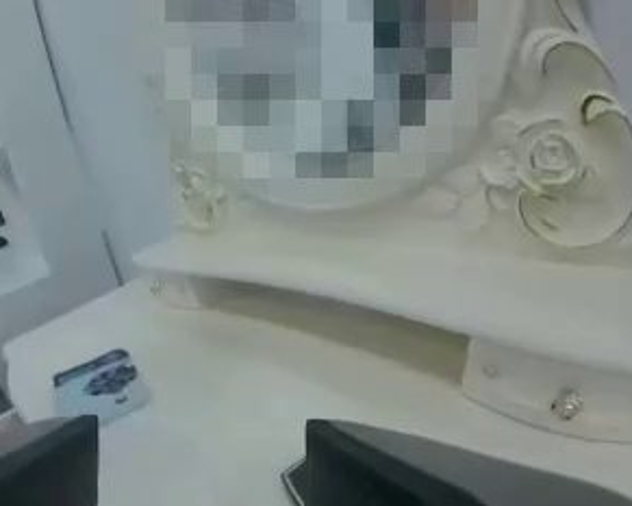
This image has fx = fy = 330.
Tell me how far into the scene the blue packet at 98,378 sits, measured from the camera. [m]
~0.339 metres
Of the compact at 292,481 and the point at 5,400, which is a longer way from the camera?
the point at 5,400
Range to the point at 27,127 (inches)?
~30.4 inches
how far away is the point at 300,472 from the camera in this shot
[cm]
~22.6 centimetres
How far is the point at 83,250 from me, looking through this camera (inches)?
~38.8 inches
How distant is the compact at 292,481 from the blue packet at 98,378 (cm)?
~28.6 centimetres
